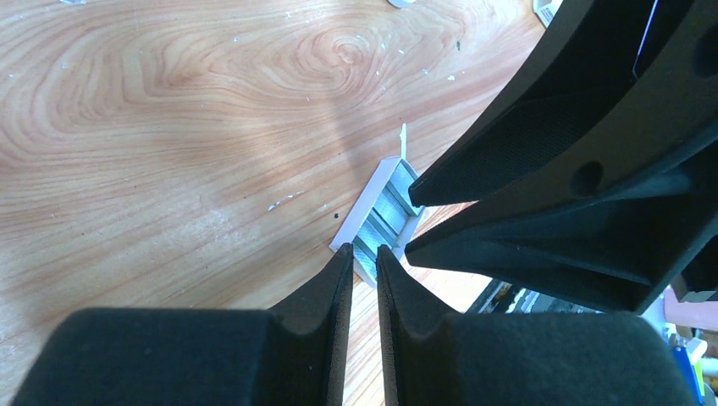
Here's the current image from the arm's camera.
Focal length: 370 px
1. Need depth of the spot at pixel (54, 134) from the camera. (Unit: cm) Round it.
10
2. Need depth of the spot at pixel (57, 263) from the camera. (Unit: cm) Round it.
10
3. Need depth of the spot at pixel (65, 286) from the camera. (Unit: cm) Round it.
10
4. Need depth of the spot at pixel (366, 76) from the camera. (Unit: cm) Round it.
18
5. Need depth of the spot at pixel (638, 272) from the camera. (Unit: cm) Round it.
10
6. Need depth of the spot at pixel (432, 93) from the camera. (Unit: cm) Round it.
22
